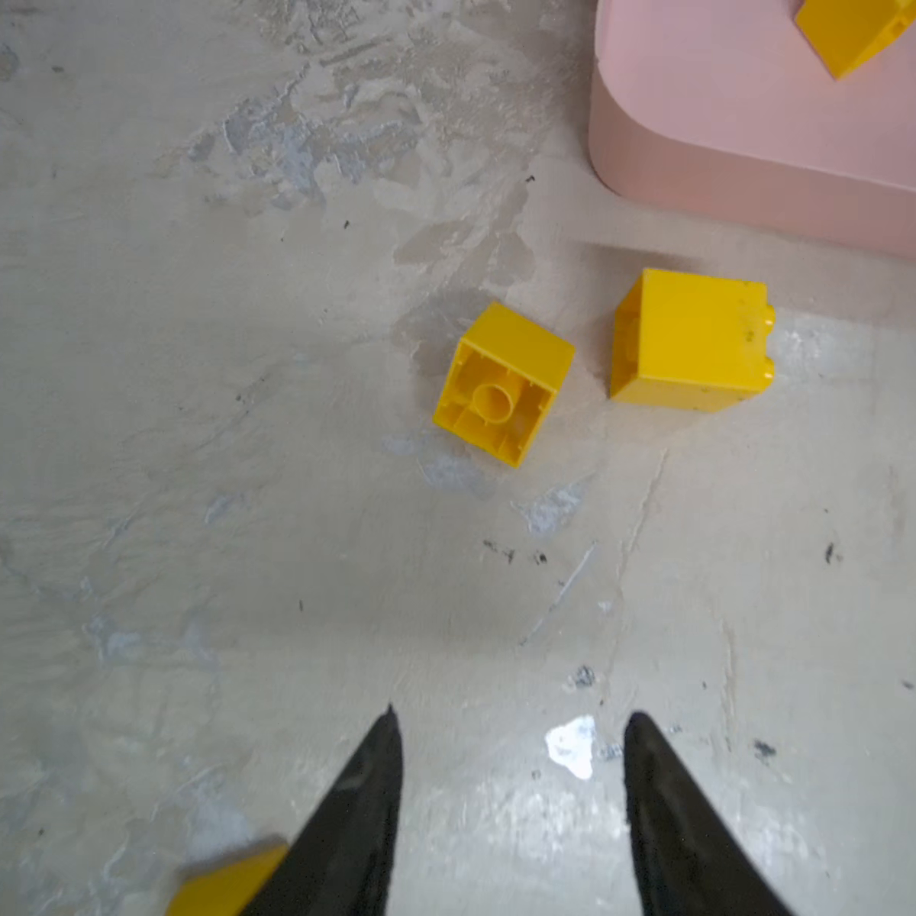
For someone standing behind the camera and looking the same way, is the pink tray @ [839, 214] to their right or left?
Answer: right
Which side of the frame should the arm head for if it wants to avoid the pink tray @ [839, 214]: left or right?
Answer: left
